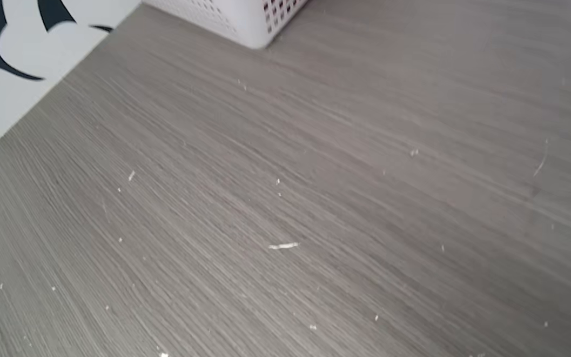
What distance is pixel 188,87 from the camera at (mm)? 415 millimetres
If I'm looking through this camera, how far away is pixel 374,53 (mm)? 358 millimetres
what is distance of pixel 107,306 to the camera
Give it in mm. 300 millimetres
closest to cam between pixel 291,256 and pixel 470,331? pixel 470,331
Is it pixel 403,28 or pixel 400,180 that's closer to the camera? pixel 400,180
